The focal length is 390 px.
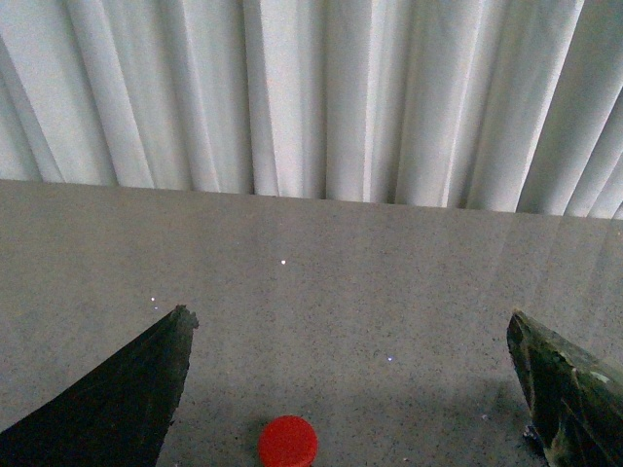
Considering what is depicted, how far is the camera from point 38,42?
0.61 meters

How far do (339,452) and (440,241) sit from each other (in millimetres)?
375

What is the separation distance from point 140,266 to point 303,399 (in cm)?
31.0

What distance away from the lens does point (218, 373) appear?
1.237 feet

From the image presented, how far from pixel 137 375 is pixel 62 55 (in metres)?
0.73

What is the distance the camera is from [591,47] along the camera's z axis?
52.5 centimetres

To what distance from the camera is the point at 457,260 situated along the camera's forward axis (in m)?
0.55

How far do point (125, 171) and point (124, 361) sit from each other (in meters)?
0.73

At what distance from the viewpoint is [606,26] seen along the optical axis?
50.6 centimetres

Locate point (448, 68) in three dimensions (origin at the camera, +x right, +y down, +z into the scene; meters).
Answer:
(0.197, -0.245, 0.553)

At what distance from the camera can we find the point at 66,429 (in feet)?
0.20

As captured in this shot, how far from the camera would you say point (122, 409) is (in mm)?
70

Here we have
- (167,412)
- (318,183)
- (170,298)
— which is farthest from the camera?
(318,183)

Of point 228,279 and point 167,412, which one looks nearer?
point 167,412

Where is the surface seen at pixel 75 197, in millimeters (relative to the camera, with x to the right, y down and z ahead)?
(-448, -78, 733)

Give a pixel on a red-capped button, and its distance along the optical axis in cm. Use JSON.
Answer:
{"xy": [288, 440], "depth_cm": 24.2}

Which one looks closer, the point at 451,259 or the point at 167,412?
the point at 167,412

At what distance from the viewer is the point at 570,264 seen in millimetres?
545
